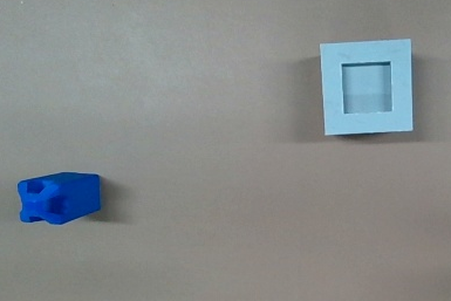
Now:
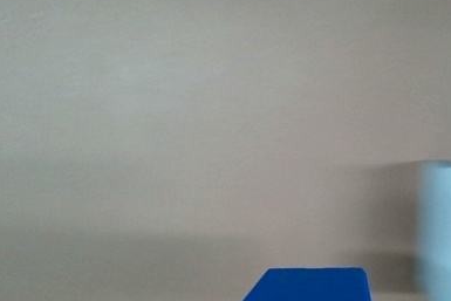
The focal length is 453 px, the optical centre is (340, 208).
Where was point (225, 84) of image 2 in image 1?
[197, 17]
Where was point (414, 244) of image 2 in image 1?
[324, 109]
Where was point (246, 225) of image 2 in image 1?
[219, 107]
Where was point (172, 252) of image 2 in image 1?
[174, 129]
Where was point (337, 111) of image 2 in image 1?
[268, 28]
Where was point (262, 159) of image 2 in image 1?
[225, 63]
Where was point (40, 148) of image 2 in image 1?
[85, 69]
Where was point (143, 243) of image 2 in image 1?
[155, 124]
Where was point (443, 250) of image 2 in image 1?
[325, 92]
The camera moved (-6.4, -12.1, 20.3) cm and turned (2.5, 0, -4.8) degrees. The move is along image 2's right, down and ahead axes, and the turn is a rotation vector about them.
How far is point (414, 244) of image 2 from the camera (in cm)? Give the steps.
Match in image 1: (324, 109)
Lens distortion: small
Corrected for the turn = (324, 109) rotated by (-2.5, 0, 4.8) degrees = (332, 129)
Shift in y = 129 - 244 = -115 px
Pixels from centre = 129 - 208 = -79 px
Depth = (focal length × move down - pixels from centre × move ahead) / shift = (453 × (-12.1) - (-79) × 20.3) / (-115) = (-5481.3 - (-1603.7)) / (-115) = -3877.6 / (-115) = 33.7 cm
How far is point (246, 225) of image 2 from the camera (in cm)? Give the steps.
Match in image 1: (219, 107)
Lens distortion: small
Corrected for the turn = (219, 107) rotated by (-2.5, 0, 4.8) degrees = (228, 118)
Shift in y = 118 - 225 = -107 px
Pixels from centre = 118 - 208 = -90 px
Depth = (focal length × move down - pixels from centre × move ahead) / shift = (453 × (-12.1) - (-90) × 20.3) / (-107) = (-5481.3 - (-1827)) / (-107) = -3654.3 / (-107) = 34.2 cm
